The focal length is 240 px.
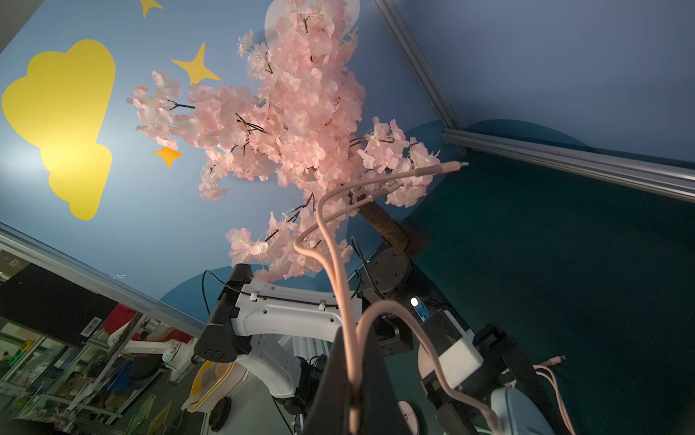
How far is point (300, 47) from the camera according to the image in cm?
40.4

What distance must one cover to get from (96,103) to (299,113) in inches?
20.93

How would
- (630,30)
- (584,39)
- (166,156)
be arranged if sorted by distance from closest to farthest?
(630,30) < (584,39) < (166,156)

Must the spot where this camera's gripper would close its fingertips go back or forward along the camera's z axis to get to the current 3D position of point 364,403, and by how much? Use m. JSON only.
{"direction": "back", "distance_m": 0.034}

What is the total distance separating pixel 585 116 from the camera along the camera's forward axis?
45.4 centimetres

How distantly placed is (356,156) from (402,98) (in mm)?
364

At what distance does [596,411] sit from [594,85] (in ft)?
1.501

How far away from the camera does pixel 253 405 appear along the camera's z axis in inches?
30.67

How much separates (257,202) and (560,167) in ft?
2.465

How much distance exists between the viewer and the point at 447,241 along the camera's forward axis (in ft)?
2.180

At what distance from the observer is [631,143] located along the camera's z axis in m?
0.423

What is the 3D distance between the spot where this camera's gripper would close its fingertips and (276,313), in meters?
0.298

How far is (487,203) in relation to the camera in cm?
65.1

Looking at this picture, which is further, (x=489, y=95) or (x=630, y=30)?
(x=489, y=95)

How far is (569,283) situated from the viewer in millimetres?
431

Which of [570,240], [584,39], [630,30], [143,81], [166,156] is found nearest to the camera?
[630,30]

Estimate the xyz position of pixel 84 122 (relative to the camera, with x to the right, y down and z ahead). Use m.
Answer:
(-0.615, -0.174, 0.566)

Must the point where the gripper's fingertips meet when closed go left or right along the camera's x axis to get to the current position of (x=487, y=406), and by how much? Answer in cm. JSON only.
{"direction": "right", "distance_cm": 12.5}

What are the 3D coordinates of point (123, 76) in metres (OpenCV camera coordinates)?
(-0.514, -0.270, 0.555)

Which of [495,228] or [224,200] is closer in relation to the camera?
[495,228]

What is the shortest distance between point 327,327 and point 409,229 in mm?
499

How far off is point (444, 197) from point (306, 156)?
505 mm

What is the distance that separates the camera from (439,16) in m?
0.556

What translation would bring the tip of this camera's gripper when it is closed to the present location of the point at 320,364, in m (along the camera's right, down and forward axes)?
(-0.075, 0.358, 0.570)

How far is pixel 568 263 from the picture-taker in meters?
0.450

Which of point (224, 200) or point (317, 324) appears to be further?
point (224, 200)

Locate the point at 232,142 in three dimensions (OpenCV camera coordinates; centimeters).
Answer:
(-20.1, -9.9, 42.3)
